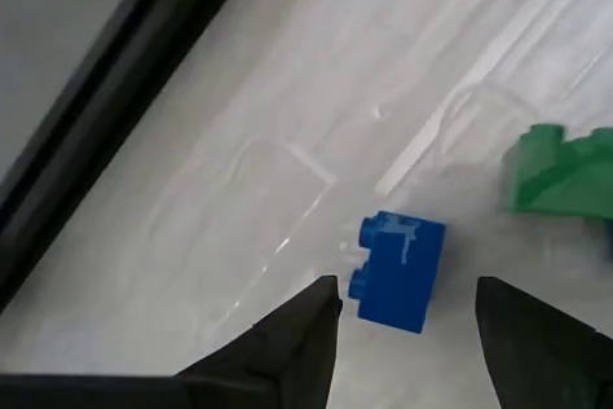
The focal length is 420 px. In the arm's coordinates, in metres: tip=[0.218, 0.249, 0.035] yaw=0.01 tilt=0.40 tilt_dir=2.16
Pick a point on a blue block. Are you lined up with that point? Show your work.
Blue block: pixel (392, 284)
Where the gripper would land: (400, 291)
Gap right in the picture ≈ -0.002 m
Gap up in the picture ≈ 0.002 m
Picture right, in the arm's axes = (cos(yaw), sin(yaw)) = (cos(0.01), sin(0.01)) = (1.000, 0.010)
Picture up, in the arm's axes = (-sin(yaw), cos(yaw)) = (-0.010, 1.000)
Move = gap right * picture right + gap up * picture up = -0.002 * (1.000, 0.010) + 0.002 * (-0.010, 1.000) = (-0.002, 0.002) m
Target = tip + move = (0.218, 0.249) + (-0.002, 0.002) = (0.216, 0.251) m
Distance to move = sqrt((-0.002)^2 + 0.002^2) = 0.003 m
Lined up (within 0.02 m)? 0.003 < 0.02, so yes
